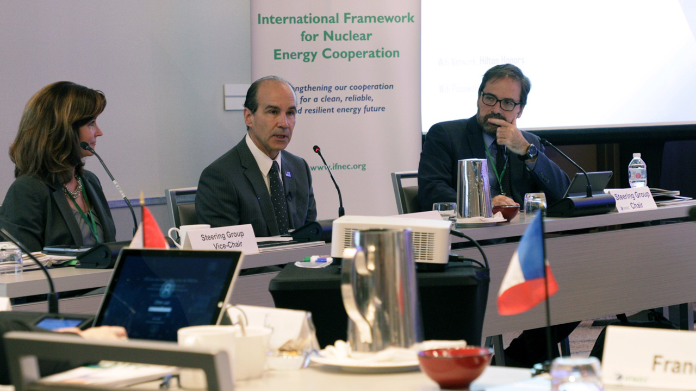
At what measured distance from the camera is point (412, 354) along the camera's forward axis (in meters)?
2.20

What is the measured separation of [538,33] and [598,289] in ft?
12.8

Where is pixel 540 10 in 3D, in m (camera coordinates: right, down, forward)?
(1.23, -1.19, 9.48)

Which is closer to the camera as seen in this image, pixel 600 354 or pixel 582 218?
pixel 600 354

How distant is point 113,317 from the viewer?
2291 millimetres

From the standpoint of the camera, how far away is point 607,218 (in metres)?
5.95

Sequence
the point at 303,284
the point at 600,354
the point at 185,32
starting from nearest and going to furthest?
1. the point at 303,284
2. the point at 600,354
3. the point at 185,32

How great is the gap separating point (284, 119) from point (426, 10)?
3057 mm

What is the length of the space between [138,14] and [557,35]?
2.71m

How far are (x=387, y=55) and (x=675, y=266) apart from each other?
291 cm

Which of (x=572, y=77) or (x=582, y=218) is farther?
(x=572, y=77)

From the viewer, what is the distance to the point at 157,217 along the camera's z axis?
8773 millimetres

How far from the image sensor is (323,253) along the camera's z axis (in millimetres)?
5000

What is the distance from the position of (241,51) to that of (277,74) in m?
0.95

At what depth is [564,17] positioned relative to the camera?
9.55 m

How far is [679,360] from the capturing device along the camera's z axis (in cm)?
203

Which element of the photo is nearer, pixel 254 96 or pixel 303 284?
pixel 303 284

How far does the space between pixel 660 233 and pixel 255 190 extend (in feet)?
5.58

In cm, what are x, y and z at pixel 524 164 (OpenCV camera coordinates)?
(83, -15, 699)

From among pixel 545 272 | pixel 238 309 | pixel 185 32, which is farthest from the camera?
pixel 185 32

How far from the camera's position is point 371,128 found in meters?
8.66

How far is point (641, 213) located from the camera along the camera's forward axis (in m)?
6.15

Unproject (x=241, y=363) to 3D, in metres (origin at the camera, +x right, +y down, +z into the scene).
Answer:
(-0.15, 0.24, 2.09)
